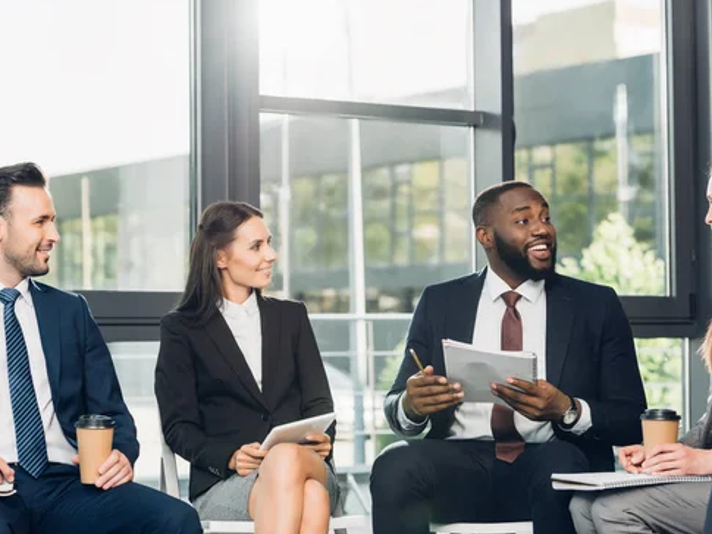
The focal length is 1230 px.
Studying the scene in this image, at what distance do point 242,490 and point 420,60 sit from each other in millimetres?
1691

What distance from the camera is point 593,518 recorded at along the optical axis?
2.80 meters

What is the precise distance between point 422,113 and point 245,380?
125cm

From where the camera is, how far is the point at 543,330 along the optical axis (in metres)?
3.26

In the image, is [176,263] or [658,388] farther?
[658,388]

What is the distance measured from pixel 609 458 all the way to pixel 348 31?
1.58 metres

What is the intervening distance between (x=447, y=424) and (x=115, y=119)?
129 centimetres

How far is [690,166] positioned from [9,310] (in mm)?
2613

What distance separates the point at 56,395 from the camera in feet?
9.39

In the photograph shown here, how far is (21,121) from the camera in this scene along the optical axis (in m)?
3.37

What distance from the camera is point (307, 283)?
3.80m

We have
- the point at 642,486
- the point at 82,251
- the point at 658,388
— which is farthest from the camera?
the point at 658,388

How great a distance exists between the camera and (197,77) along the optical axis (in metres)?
3.65

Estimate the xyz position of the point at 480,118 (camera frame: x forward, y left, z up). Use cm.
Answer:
(406, -41, 49)

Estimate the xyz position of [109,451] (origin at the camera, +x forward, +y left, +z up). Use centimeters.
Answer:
(272, 55, -41)

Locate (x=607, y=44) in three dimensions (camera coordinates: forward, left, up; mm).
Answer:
(4323, -885, 784)

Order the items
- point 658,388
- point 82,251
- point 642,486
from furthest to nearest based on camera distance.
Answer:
point 658,388 → point 82,251 → point 642,486

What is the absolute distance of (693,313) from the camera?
443 centimetres

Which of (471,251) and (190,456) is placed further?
(471,251)

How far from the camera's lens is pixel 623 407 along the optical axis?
314cm

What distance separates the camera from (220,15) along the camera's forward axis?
143 inches

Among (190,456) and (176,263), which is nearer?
(190,456)

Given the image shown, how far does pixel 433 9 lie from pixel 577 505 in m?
1.85
